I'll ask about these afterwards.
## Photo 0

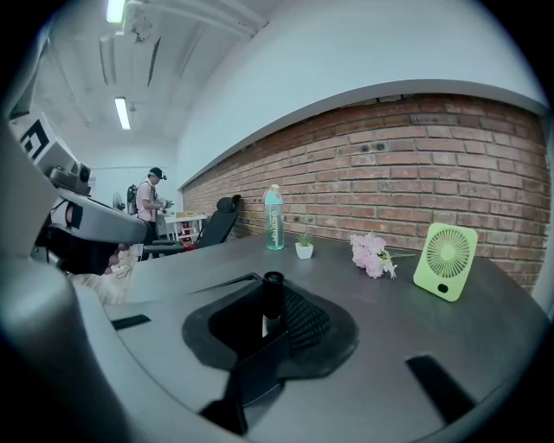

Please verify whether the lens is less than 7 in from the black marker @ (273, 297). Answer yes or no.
Yes.
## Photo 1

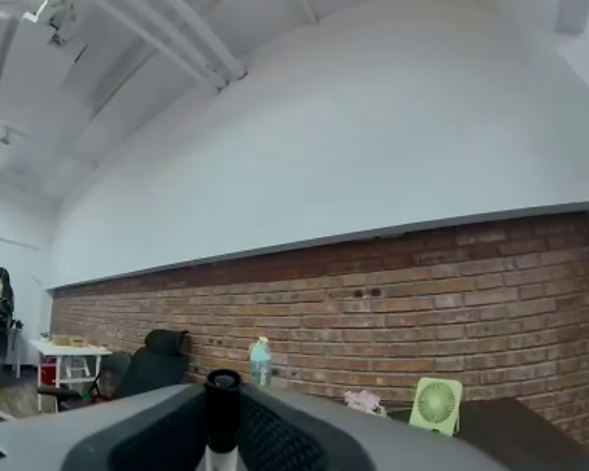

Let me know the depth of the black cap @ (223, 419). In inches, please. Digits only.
3
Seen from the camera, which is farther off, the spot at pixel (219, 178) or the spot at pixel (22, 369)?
spot at pixel (22, 369)
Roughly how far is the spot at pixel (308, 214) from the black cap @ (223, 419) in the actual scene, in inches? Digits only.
40
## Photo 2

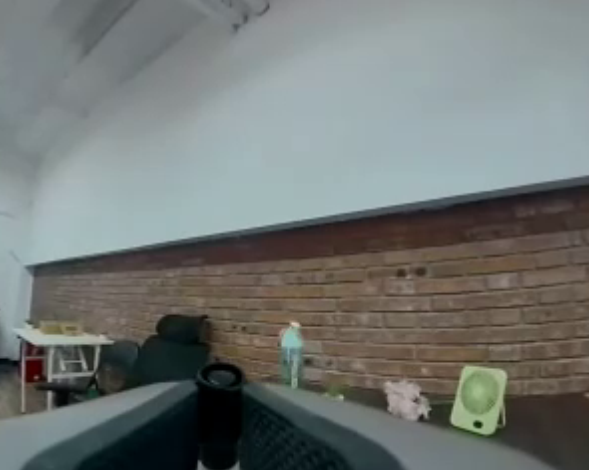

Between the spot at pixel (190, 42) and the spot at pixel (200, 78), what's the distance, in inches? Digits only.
20
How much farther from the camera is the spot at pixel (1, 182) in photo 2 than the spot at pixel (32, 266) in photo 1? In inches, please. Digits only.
28
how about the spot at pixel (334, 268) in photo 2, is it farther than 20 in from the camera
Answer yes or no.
Yes.
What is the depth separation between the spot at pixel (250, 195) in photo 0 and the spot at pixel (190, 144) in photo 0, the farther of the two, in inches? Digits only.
35
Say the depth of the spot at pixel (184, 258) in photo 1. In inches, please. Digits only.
51
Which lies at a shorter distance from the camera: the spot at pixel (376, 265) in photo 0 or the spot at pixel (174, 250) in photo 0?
spot at pixel (376, 265) in photo 0
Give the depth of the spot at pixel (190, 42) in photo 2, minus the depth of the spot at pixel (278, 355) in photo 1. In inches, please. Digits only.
38
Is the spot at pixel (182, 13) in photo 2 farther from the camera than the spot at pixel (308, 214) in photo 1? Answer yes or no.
Yes.
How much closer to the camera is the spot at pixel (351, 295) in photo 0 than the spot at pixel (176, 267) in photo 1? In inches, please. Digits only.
48
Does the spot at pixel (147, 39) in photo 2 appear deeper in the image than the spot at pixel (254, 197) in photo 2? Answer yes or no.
Yes.
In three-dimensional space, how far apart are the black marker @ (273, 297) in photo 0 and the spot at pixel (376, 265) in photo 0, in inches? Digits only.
13
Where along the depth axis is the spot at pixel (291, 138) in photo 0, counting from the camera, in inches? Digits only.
30
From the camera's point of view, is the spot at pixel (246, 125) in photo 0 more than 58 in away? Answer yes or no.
No.
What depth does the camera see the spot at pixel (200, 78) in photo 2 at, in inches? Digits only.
72
